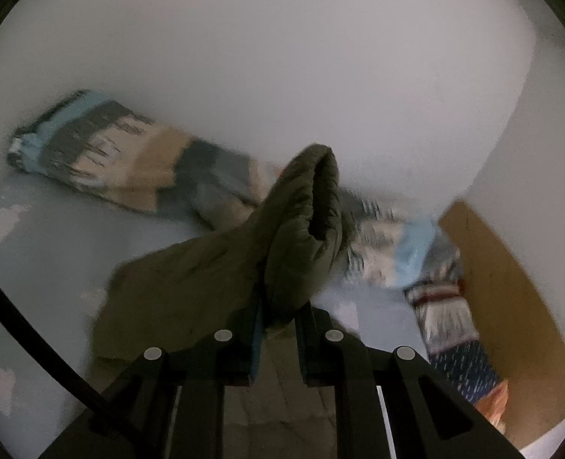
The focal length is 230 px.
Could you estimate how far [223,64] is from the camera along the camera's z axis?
79.9cm

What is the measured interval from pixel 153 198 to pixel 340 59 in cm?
91.1

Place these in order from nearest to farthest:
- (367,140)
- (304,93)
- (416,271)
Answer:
1. (416,271)
2. (304,93)
3. (367,140)

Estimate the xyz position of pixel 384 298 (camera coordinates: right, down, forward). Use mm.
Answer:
(362, 245, 748)

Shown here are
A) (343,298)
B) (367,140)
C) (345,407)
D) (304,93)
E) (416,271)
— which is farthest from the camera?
(367,140)

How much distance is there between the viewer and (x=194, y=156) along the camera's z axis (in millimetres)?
665

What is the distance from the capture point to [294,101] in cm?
90.7

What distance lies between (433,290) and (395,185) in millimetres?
589

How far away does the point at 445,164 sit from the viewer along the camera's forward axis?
1.03m

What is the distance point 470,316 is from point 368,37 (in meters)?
1.27

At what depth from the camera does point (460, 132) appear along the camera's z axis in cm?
91.7

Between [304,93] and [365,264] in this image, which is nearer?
[365,264]

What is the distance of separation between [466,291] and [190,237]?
1189 mm

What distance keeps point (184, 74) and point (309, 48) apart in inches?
21.89

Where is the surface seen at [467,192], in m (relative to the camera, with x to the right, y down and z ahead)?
(1.129, -0.224, 1.083)

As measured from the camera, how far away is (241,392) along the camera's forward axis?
0.969 ft

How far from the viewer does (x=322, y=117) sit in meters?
0.95

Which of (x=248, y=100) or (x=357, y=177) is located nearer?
(x=248, y=100)

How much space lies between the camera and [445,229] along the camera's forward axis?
113.0cm

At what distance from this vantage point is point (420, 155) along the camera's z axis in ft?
3.34

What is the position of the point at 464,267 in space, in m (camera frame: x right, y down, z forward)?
(0.922, 0.190, 0.905)
